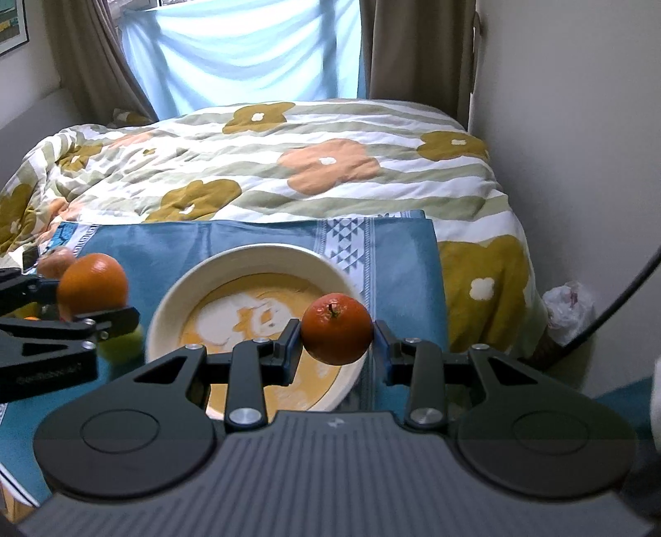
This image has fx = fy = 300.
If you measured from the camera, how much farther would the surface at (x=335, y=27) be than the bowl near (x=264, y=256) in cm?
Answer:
87.1
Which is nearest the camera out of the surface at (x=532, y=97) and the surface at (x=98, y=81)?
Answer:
surface at (x=532, y=97)
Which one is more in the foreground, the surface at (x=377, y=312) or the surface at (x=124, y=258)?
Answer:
surface at (x=377, y=312)
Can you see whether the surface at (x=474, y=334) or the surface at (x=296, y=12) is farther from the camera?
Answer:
surface at (x=296, y=12)
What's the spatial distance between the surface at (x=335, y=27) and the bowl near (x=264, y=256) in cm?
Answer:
139.6
